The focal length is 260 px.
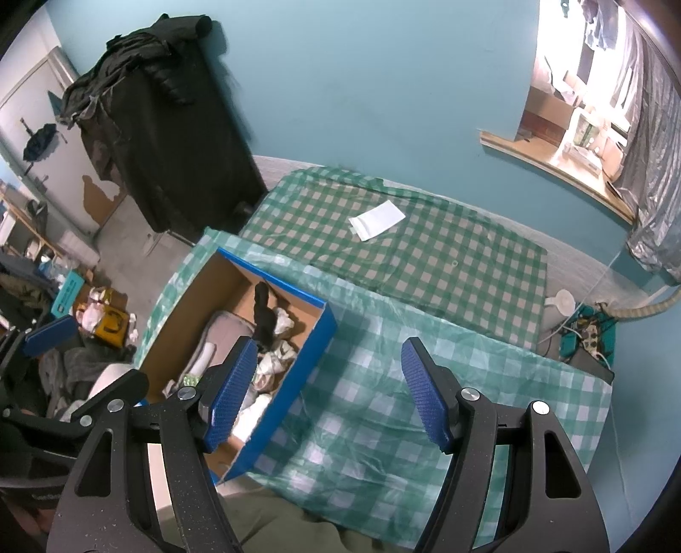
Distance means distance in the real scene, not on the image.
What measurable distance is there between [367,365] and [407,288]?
1.460 feet

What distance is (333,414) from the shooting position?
1.193ft

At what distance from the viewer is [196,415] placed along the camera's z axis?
2.74 inches

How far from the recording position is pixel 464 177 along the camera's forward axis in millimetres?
751

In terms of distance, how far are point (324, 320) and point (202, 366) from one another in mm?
230

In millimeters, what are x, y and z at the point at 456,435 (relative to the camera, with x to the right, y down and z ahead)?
(39, 49, 63)

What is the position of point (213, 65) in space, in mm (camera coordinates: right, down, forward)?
(-468, -839, 720)

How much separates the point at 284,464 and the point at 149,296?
152.6 cm

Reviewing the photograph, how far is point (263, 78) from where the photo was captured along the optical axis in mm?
732

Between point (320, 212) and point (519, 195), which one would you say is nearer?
point (519, 195)

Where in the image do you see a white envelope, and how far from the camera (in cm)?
[377,220], 92.9 cm

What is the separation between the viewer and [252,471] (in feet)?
1.073

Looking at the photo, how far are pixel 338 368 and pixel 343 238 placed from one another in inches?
23.79

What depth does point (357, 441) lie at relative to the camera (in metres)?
0.337

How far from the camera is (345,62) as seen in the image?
1.895ft

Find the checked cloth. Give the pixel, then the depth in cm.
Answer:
[425, 264], 82.0 cm

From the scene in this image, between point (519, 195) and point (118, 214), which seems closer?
point (519, 195)

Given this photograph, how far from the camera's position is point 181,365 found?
41.2cm

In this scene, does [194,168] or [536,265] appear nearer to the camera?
[536,265]
